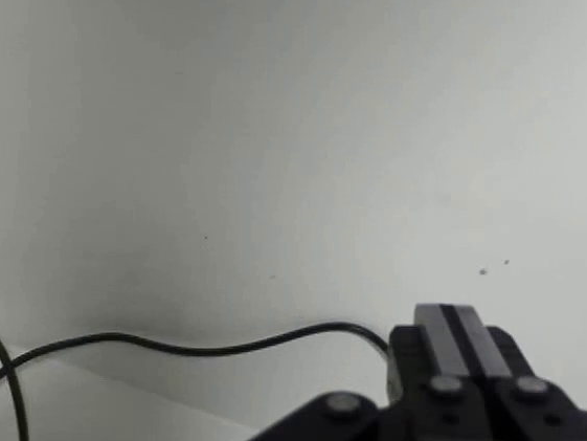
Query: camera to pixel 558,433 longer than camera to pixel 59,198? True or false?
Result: false
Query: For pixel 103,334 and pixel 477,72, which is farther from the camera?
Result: pixel 103,334
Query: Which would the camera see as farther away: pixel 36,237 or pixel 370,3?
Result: pixel 36,237
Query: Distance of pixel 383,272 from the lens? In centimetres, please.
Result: 53.4
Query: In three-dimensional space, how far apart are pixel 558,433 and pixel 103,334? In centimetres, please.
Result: 53.8
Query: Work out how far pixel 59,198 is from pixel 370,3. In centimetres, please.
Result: 26.8
